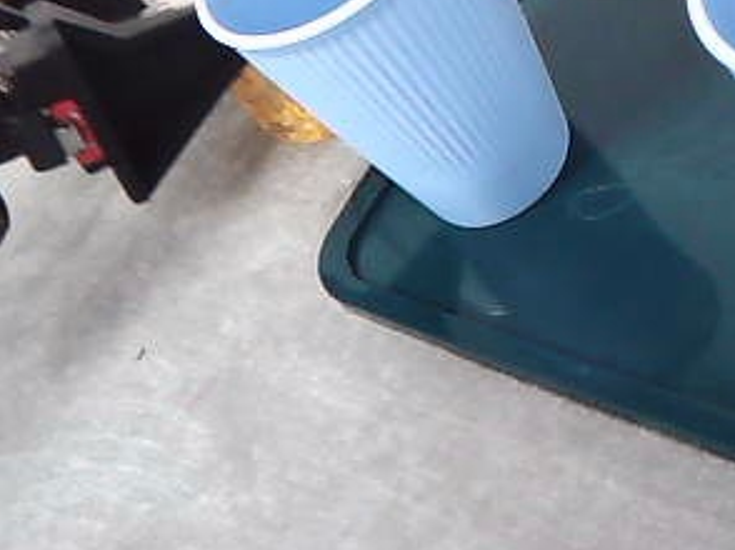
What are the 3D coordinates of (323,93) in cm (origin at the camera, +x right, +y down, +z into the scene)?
(-1.2, -5.1, 32.8)

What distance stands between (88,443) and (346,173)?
0.143 metres

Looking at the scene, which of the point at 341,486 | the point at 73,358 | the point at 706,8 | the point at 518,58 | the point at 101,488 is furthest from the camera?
the point at 73,358

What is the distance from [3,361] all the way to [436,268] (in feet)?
0.718

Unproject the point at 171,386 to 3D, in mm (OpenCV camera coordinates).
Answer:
(-73, 43, 440)

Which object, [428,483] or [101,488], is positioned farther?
[101,488]

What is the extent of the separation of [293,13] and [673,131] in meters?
0.125

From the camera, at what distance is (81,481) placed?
439 mm

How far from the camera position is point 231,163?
0.497 metres

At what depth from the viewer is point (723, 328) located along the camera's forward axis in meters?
0.311

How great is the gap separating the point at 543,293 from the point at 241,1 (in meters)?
0.125

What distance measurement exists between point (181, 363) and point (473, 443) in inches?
5.68

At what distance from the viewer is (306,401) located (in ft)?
1.299

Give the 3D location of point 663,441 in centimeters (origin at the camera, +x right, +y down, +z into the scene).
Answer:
(8.3, 4.7, 30.7)

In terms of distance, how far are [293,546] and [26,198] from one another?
0.279 meters

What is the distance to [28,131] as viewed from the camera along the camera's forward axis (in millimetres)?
394

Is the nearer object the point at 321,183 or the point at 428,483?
the point at 428,483

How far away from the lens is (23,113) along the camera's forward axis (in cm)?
38.9

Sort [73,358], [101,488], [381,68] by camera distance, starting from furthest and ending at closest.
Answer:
[73,358] > [101,488] > [381,68]

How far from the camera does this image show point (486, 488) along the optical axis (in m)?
0.333

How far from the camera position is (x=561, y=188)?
376 millimetres

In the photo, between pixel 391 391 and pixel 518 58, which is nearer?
pixel 518 58

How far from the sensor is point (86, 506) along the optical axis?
1.412ft
